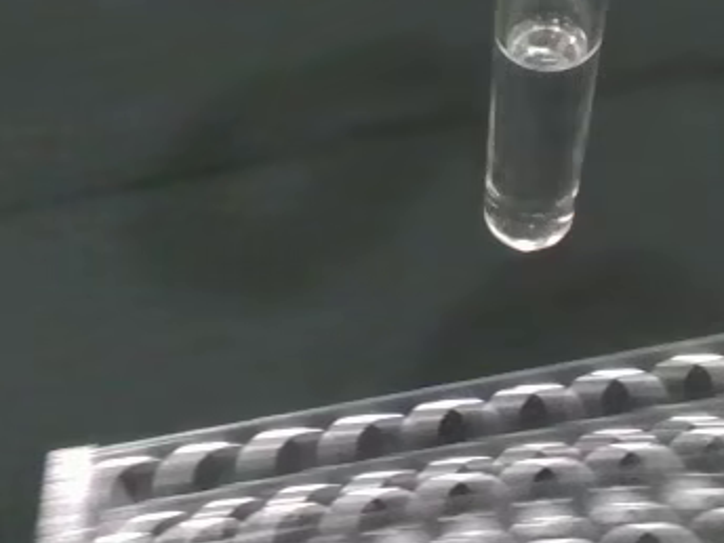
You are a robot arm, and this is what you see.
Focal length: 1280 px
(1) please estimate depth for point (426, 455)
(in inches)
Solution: ~16.8 inches.
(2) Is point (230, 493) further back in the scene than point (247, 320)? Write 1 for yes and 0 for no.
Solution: 0
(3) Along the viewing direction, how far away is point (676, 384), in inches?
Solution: ~17.1 inches.
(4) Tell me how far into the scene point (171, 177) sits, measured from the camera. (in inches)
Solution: ~21.6 inches.
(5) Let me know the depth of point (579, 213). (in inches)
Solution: ~19.6 inches.
